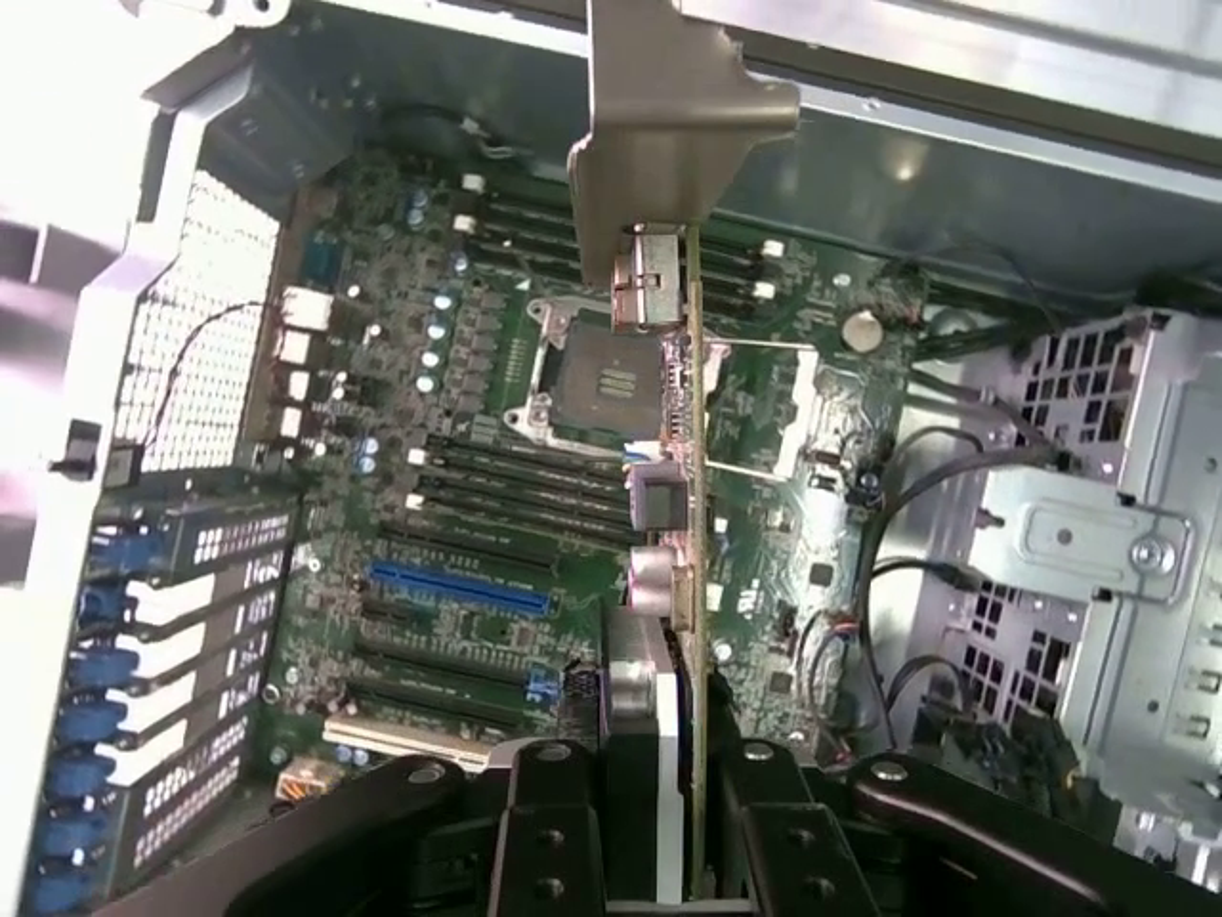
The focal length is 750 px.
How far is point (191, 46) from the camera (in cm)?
22.6
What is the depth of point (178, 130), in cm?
23.9
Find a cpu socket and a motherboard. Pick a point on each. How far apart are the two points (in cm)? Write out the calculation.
Cpu socket: at (596, 377), depth ≈ 37.3 cm
Motherboard: at (464, 415), depth ≈ 37.5 cm
Offset in the image plane ≈ 6.8 cm
Depth offset = 37.5 − 37.3 = 0.2 cm
Total distance = √(offset in the image plane² + depth offset²) = √(6.8² + 0.2²) = 6.8 cm
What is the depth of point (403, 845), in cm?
9.1
